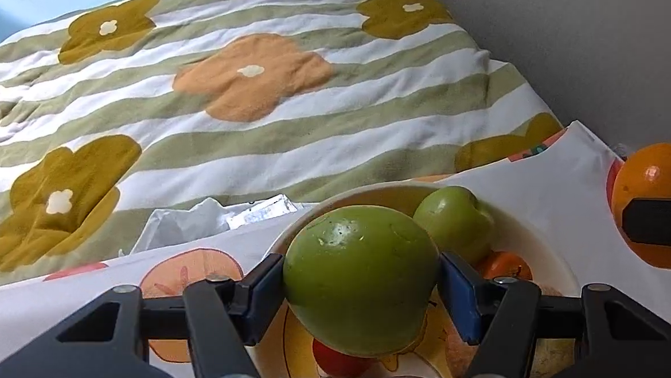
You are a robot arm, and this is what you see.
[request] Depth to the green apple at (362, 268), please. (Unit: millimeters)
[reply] 121 millimeters
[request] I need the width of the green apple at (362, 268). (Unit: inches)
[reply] 1.8 inches
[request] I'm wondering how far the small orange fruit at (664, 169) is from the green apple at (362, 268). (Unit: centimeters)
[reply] 13.7 centimeters
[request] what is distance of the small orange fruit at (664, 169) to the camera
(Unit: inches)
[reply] 6.0 inches
